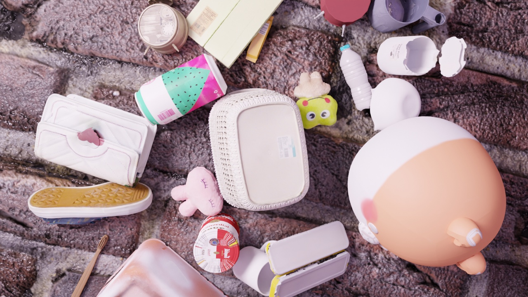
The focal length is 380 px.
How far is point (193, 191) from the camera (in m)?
0.77
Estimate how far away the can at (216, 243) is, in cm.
76.9
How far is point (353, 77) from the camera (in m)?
0.76
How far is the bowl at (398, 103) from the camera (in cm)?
76.7
